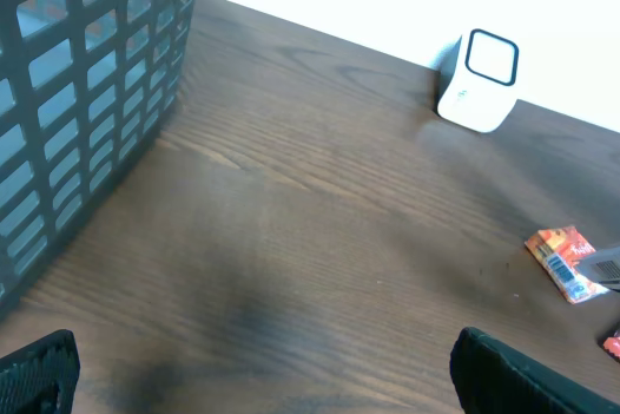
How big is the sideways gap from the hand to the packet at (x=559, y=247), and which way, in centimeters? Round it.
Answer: right: 29 cm
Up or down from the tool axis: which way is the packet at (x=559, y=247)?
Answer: down
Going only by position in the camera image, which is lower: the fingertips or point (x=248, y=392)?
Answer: point (x=248, y=392)
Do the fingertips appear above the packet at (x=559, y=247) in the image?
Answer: no
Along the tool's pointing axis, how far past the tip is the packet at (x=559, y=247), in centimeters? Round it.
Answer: 25 cm
